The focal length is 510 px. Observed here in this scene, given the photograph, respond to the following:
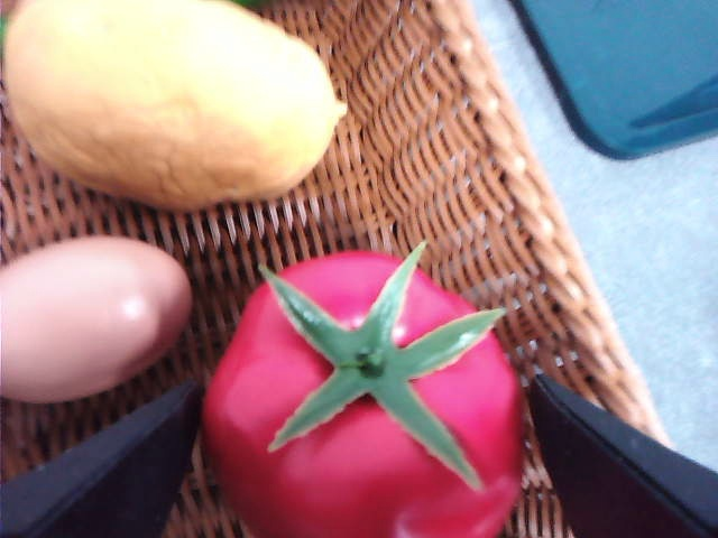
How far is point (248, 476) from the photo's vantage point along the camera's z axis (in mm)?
108

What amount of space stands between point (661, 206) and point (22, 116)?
0.244 m

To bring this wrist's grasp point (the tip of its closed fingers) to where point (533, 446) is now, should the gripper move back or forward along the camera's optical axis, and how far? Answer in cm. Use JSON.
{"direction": "forward", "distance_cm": 3.4}

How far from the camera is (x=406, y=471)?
0.102 metres

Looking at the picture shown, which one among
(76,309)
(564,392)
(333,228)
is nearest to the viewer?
(564,392)

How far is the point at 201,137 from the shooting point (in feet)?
0.462

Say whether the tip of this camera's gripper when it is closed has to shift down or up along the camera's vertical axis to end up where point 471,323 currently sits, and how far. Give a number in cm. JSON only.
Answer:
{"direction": "up", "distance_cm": 1.8}

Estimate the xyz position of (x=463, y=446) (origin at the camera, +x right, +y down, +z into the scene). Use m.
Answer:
(0.020, 0.037, 0.106)

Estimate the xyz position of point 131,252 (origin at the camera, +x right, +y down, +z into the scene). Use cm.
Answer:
(-6.6, -0.5, 14.4)

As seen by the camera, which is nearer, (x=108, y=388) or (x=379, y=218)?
(x=108, y=388)

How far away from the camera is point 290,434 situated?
0.327 feet

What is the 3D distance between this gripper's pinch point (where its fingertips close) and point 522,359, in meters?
0.057

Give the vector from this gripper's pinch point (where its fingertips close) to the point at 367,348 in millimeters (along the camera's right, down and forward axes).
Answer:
(-1, -13, -12)

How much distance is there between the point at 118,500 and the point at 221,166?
0.090m

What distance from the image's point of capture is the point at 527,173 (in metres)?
0.152

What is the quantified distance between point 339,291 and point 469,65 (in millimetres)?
88

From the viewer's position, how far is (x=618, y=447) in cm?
8.7

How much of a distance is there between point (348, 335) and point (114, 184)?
0.294ft

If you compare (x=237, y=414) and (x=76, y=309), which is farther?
(x=76, y=309)

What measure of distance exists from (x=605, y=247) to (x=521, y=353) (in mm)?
90

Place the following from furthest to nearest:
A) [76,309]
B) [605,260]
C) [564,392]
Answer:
1. [605,260]
2. [76,309]
3. [564,392]

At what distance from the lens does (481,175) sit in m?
0.161

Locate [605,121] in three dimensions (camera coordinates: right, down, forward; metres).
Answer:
(0.108, -0.067, 0.232)

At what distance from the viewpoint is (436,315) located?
0.121 meters

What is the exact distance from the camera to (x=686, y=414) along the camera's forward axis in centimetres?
20.3

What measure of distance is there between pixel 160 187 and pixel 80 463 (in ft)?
0.288

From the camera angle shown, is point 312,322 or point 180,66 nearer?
point 312,322
